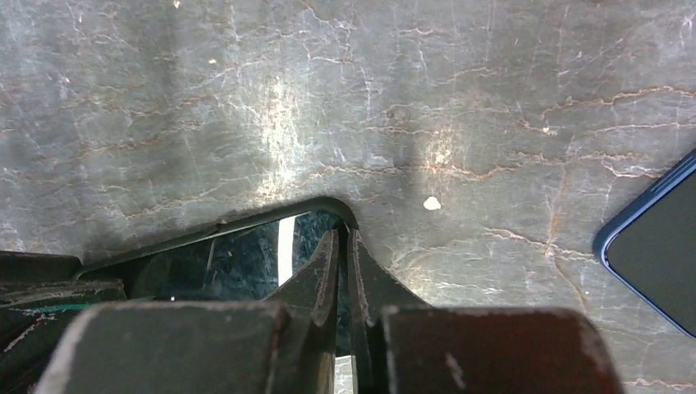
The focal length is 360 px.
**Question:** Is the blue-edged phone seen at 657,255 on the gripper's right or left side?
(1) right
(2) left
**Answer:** (1)

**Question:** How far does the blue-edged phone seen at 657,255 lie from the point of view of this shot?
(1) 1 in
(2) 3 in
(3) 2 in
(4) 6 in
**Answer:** (4)

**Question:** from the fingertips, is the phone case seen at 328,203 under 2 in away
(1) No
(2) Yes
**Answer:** (2)

